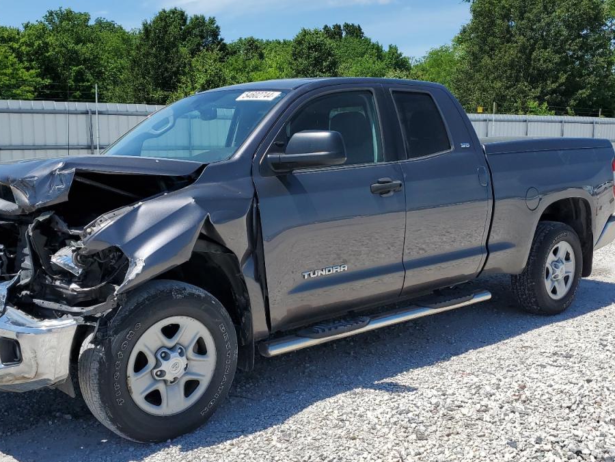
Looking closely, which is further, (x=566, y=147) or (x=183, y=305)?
(x=566, y=147)

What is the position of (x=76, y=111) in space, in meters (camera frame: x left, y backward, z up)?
(6.44, -18.91, 3.31)

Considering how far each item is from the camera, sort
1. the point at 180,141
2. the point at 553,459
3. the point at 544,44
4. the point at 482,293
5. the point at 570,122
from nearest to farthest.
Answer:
1. the point at 553,459
2. the point at 180,141
3. the point at 482,293
4. the point at 570,122
5. the point at 544,44

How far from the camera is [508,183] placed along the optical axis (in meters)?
5.46

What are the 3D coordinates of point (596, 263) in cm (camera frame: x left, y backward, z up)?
(-365, -876, -41)

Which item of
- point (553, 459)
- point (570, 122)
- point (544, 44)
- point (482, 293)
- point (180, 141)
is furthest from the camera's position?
point (544, 44)

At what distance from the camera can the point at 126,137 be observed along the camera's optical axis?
16.6ft

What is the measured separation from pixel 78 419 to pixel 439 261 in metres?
2.66

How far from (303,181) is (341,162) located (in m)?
0.26

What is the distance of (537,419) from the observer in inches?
153

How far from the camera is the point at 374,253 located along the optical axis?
14.8 feet

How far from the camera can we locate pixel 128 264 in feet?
11.2

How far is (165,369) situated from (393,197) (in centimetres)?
194

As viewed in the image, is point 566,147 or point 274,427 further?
point 566,147

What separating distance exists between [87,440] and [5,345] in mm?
767

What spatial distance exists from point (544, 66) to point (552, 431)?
5035 cm

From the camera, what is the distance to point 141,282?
11.1ft

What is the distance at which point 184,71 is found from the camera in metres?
52.1

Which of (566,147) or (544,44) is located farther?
(544,44)

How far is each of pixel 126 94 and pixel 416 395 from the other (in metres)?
53.8

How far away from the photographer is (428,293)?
516 cm

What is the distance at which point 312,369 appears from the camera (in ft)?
15.6

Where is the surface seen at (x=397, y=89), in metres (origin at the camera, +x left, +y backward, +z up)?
(-0.65, -4.99, 1.02)
